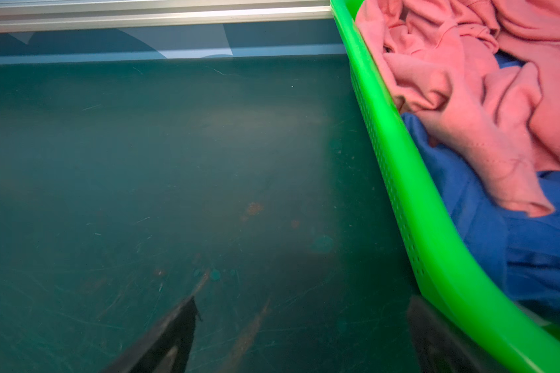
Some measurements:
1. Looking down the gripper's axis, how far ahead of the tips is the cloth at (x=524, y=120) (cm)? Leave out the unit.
7.9
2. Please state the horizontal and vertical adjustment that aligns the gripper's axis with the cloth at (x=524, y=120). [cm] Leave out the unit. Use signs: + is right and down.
+14.5, -5.9
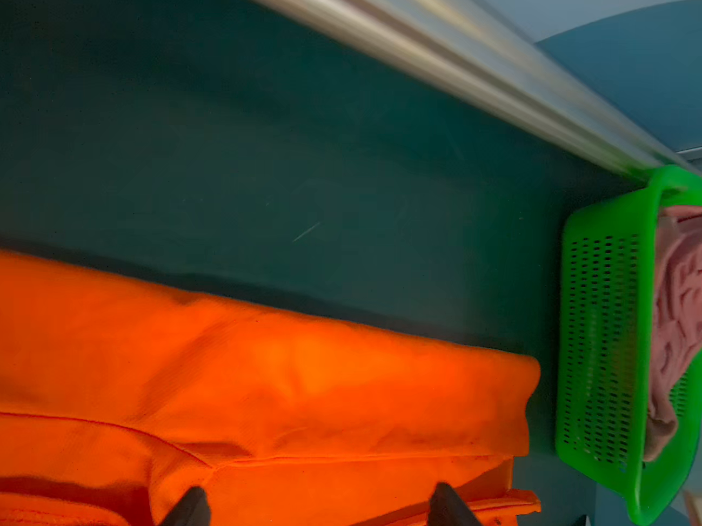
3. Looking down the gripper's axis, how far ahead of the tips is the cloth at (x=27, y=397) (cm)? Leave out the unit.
6.4
